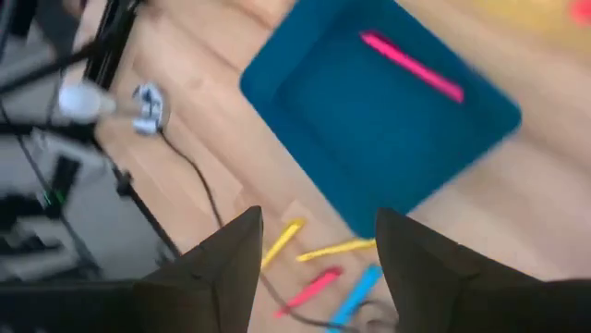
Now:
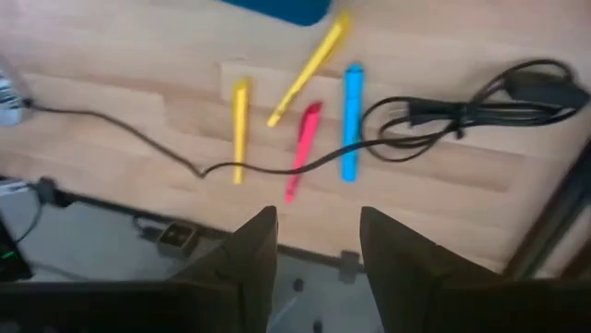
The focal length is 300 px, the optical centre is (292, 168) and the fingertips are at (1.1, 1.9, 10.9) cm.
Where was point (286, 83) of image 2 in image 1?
[327, 243]
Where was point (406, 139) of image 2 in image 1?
out of view
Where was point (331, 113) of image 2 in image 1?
[346, 282]
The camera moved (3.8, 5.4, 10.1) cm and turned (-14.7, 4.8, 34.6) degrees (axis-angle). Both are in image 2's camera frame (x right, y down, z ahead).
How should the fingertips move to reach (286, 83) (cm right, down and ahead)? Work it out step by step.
Same point in image 1: (327, 243)
Lens distortion: small
Without the rotation = (327, 243) rotated by (14.7, -4.8, -34.6) degrees = (316, 144)
Parallax in y = 144 - 83 = 61 px
Pixels from centre = 144 - 168 = -24 px
Depth = (focal length * move down - pixels from centre * move ahead) / parallax = (300 * 5.4 - (-24) * 10.1) / 61 = (1620 - (-242.4)) / 61 = 1862.4 / 61 = 30.5 cm
Right of the camera = (x - centre x) * depth / focal length = (286 - 292) * 30.5 / 300 = -0.6 cm
Down from the camera = (y - centre y) * depth / focal length = (83 - 168) * 30.5 / 300 = -8.6 cm
Offset = (right, down, depth) - fingertips = (-0.6, -8.6, 30.5) - (1.1, 1.9, 10.9) = (-1.7, -10.5, 19.6) cm
Between the fingers? no
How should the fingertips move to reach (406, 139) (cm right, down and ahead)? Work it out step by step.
Same point in image 1: out of view, so can't triangulate
Estimated depth ~ 29.6 cm
Right of the camera = (x - centre x) * depth / focal length = (406 - 292) * 29.6 / 300 = 11.2 cm
Down from the camera = (y - centre y) * depth / focal length = (139 - 168) * 29.6 / 300 = -2.9 cm
Offset = (right, down, depth) - fingertips = (11.2, -2.9, 29.6) - (1.1, 1.9, 10.9) = (10.1, -4.8, 18.7) cm
Between the fingers? no
